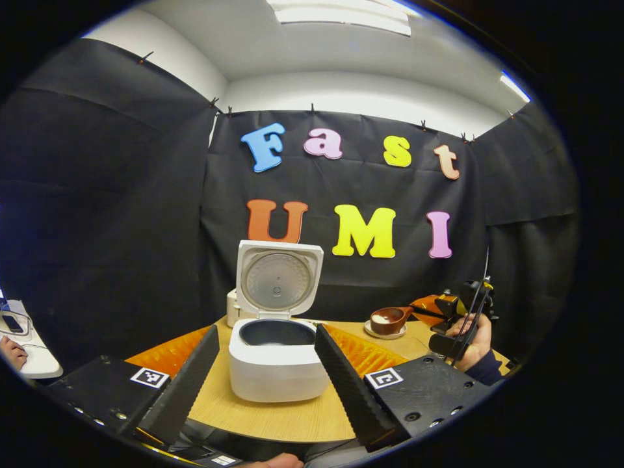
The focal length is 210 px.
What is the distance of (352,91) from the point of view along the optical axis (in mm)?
1386

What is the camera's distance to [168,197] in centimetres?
72.3

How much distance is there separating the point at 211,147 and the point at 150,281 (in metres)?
0.867

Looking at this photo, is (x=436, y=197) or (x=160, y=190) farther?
(x=436, y=197)

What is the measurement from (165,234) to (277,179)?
0.625 m

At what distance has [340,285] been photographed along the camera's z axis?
3.156 ft

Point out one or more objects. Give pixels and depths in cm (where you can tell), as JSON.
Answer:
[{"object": "wooden table", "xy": [276, 419]}, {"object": "wooden spoon", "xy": [390, 320]}, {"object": "white rice cooker", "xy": [276, 364], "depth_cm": 27.7}]

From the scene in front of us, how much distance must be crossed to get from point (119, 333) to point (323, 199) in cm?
115.2

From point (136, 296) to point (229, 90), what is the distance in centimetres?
206.4

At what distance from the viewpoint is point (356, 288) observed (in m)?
0.963

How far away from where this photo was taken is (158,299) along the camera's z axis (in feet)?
2.148

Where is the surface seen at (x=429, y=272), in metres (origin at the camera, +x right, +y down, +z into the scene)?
(0.640, 0.220, 0.965)

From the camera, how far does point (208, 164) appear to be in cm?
96.6

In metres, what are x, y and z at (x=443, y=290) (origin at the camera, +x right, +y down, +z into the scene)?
(0.746, 0.341, 0.941)

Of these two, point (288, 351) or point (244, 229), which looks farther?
point (244, 229)

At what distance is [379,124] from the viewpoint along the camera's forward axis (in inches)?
41.41

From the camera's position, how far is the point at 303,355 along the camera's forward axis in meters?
0.312

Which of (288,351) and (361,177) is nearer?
(288,351)
